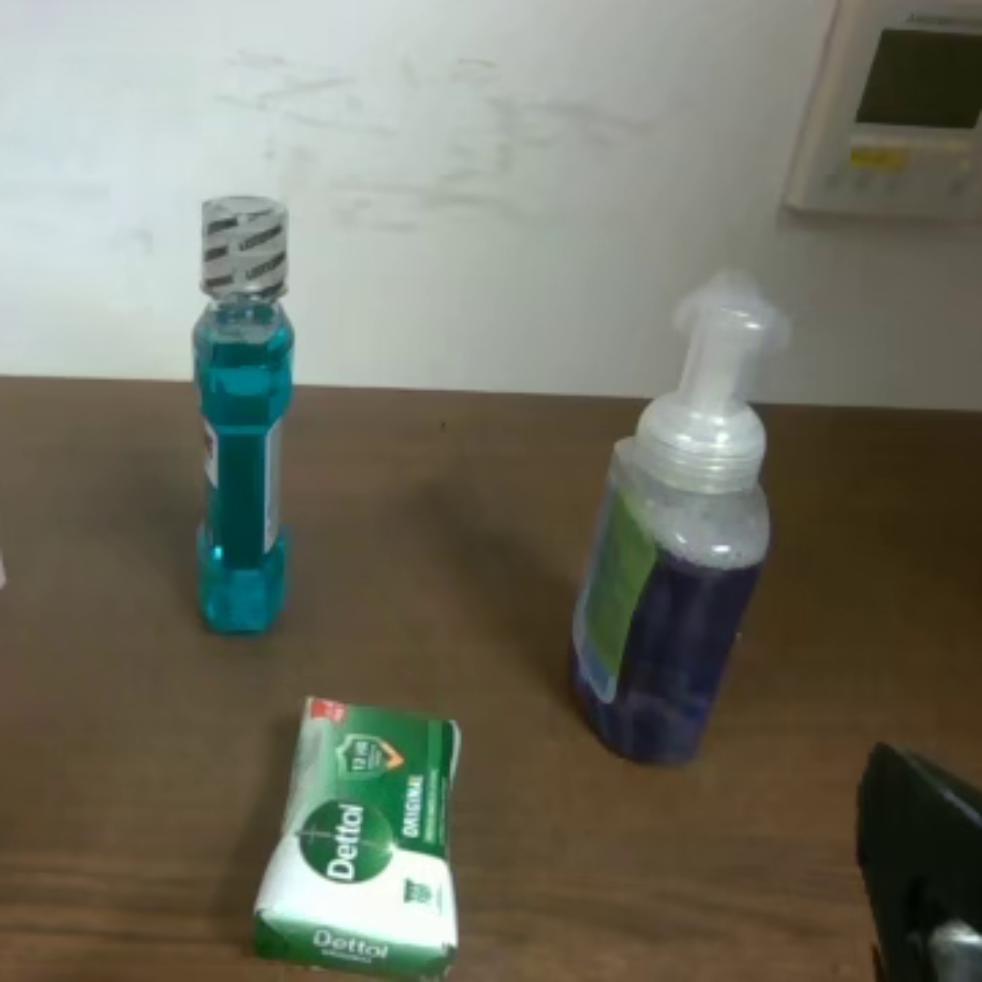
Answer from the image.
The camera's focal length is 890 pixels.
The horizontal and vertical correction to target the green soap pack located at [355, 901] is 0.3 cm left and 13.3 cm down.
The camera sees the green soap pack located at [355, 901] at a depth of 24.2 cm.
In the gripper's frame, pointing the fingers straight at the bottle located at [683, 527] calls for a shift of 10.6 cm right and 6.4 cm down.
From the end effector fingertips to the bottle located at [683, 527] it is 22.8 cm.
